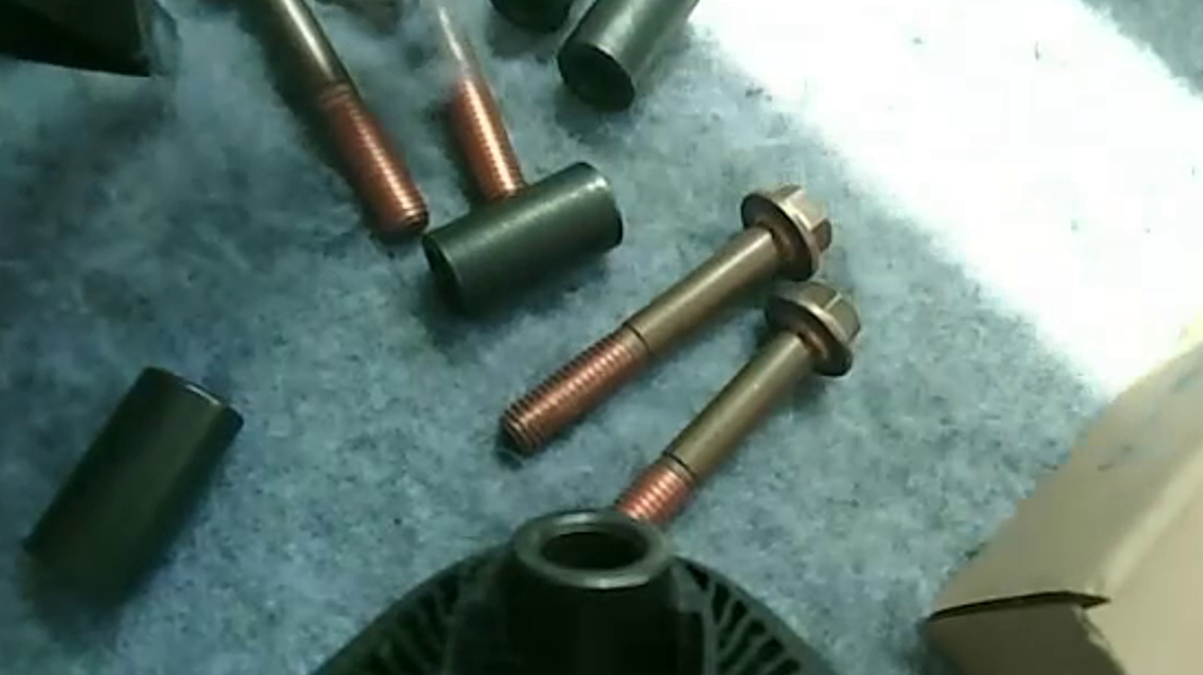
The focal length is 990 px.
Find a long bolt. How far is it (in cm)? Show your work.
Location: (786, 234)
Endpoints: (536, 450), (815, 204)
Size in the image = √((815 - 536)² + (450 - 204)²) = 372 px
True size ≈ 7.1 cm
Distance from the camera = focal length · true size / size in the image = 990 · 7.1 / 372 = 18.9 cm
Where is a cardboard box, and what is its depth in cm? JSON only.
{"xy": [1133, 618], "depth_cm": 19.4}
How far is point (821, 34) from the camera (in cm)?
22.3
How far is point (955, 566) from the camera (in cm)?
19.1
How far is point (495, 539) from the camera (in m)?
0.177
